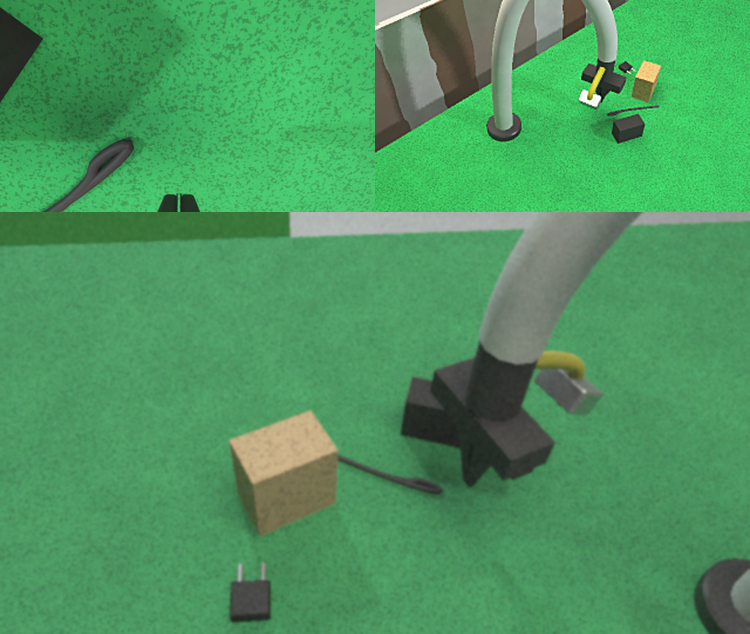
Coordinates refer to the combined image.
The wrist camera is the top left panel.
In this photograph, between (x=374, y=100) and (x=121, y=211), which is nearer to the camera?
(x=374, y=100)

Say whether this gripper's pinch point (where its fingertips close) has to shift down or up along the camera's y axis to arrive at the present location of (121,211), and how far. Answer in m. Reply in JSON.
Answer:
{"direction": "down", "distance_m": 0.031}

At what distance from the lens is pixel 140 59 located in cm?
11.9

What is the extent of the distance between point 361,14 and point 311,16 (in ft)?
0.07

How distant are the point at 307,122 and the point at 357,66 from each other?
3.6cm

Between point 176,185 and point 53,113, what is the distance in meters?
0.08

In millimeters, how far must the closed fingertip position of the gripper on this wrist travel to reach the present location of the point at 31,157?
92

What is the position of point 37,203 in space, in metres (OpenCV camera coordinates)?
(-0.091, 0.059, 0.157)

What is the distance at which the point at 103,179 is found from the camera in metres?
0.14

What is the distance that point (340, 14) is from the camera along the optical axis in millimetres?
113

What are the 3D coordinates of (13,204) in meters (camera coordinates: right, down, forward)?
(-0.105, 0.060, 0.157)

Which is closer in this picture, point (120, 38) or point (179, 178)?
point (120, 38)

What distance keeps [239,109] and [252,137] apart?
2.0 cm

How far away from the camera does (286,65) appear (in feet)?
0.40

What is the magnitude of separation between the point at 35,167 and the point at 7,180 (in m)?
0.02

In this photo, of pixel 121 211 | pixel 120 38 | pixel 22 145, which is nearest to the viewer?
pixel 120 38

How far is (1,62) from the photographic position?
0.09 metres

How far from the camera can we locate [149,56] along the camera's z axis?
4.65 inches

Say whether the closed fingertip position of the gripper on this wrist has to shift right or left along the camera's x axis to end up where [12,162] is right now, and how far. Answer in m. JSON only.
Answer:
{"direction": "left", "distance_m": 0.093}

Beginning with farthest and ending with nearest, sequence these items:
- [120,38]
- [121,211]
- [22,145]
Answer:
[121,211] → [22,145] → [120,38]

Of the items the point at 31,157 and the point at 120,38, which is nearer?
the point at 120,38

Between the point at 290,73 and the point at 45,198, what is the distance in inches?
6.12

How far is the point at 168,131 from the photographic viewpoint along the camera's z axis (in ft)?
0.45

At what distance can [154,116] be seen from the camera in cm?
13.3

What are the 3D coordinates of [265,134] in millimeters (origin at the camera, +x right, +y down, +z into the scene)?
(42, 15, 141)

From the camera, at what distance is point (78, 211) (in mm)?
162

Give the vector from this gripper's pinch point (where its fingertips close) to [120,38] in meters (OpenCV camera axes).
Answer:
(-0.026, -0.065, 0.016)
